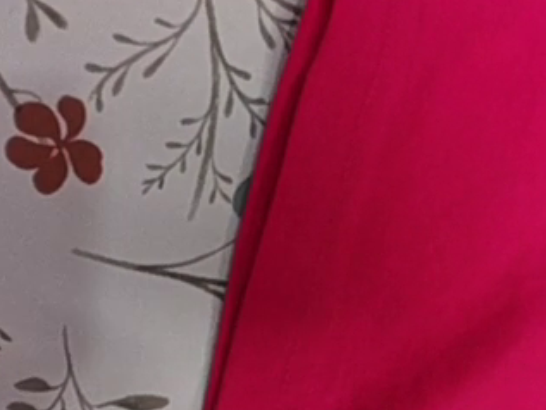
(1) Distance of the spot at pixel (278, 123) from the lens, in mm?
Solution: The camera is 116 mm from the spot at pixel (278, 123).
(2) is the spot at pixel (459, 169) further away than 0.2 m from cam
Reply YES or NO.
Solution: NO
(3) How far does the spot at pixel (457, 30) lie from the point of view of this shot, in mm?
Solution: 124 mm or so.
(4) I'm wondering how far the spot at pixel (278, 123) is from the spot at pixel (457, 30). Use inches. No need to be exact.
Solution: The distance is about 2 in.
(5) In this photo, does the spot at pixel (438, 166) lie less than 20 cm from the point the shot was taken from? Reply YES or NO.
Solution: YES
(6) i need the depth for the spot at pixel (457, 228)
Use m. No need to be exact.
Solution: 0.13 m or so.
